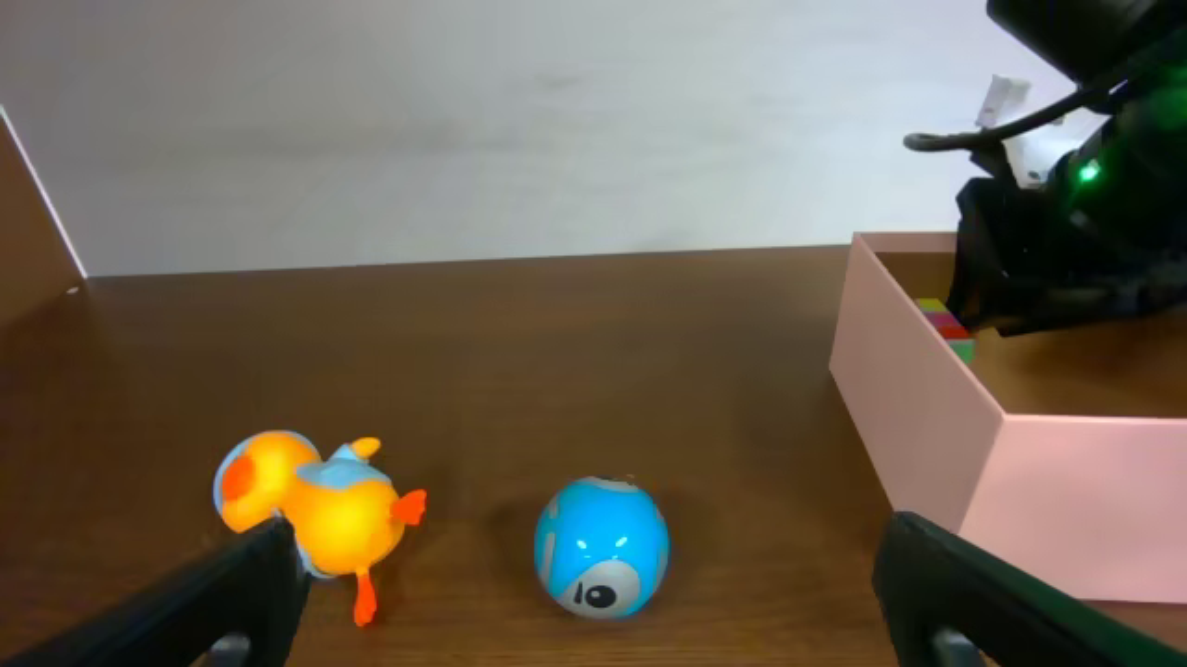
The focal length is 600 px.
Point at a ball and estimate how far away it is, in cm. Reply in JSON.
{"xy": [599, 527], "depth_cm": 24.4}
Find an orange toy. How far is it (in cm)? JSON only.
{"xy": [336, 499], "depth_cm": 27.2}
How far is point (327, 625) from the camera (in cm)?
27.1
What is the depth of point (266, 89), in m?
0.540
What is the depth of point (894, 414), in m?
0.313
